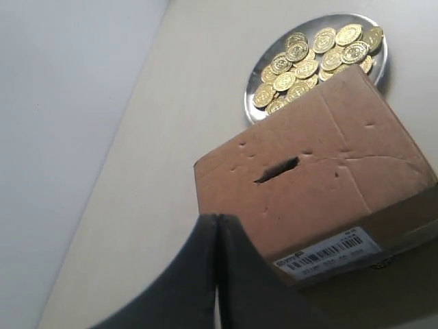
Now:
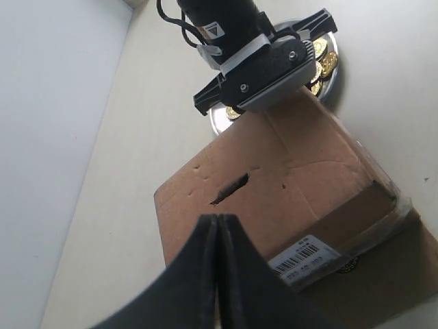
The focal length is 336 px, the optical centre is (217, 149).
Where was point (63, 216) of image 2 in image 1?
[91, 173]
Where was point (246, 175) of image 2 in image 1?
[296, 158]
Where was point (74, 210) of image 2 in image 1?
[101, 169]
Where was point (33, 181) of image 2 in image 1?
[66, 135]
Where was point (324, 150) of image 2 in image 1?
[385, 145]
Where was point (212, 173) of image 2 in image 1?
[259, 152]
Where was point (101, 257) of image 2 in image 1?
[125, 217]
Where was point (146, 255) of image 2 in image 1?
[170, 221]
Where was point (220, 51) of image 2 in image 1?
moved
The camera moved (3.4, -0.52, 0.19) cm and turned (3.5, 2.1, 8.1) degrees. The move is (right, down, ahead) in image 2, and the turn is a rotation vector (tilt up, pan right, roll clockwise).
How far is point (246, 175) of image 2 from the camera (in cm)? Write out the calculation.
Same point in image 1: (296, 158)
Lens distortion: small
Without the rotation = (296, 158) rotated by (-3.5, -2.1, -8.1) degrees = (285, 168)
Disparity in x = 285 - 246 = 39 px
Pixels from centre = 285 - 217 = 68 px
Depth = (focal length * move right - pixels from centre * move ahead) / disparity = (336 * 3.4 - 68 * 0.19) / 39 = (1142.4 - 12.92) / 39 = 1129.48 / 39 = 29.0 cm
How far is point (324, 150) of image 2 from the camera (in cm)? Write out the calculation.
Same point in image 1: (385, 145)
Lens distortion: small
Without the rotation = (385, 145) rotated by (-3.5, -2.1, -8.1) degrees = (369, 143)
Disparity in x = 369 - 324 = 45 px
Pixels from centre = 369 - 217 = 152 px
Depth = (focal length * move right - pixels from centre * move ahead) / disparity = (336 * 3.4 - 152 * 0.19) / 45 = (1142.4 - 28.88) / 45 = 1113.52 / 45 = 24.7 cm
